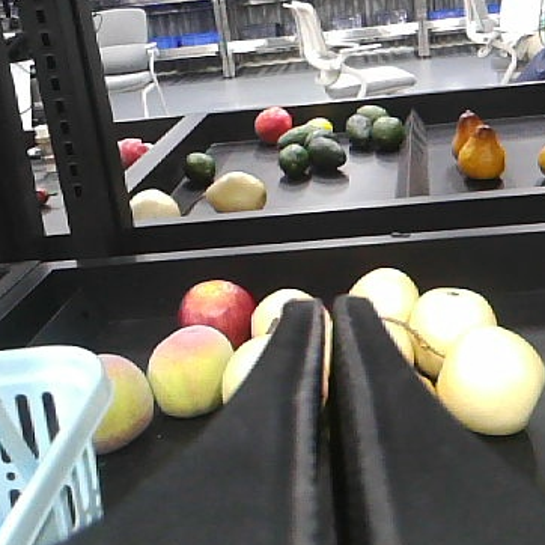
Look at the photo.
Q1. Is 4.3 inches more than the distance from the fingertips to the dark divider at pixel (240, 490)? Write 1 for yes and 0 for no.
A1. 1

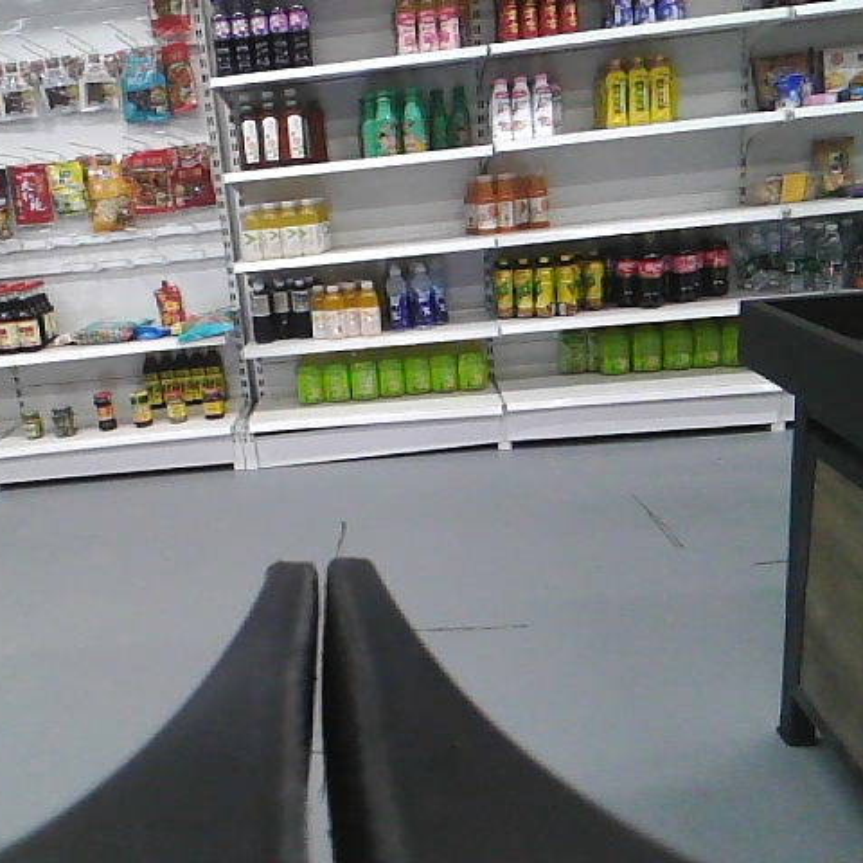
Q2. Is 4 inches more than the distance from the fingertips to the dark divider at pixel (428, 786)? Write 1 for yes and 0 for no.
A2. 1

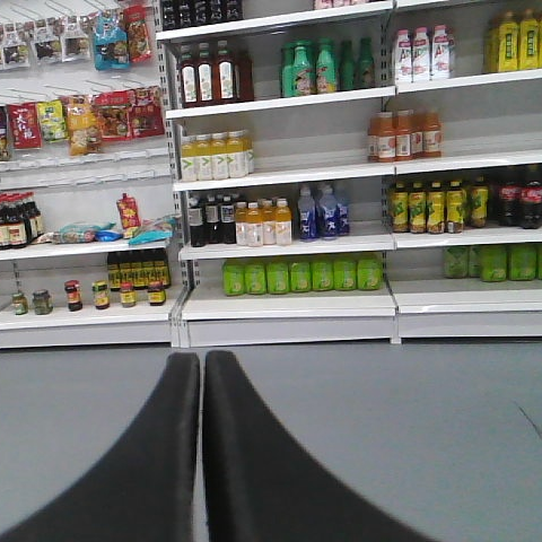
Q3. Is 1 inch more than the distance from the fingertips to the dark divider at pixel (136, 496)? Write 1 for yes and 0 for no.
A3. 0

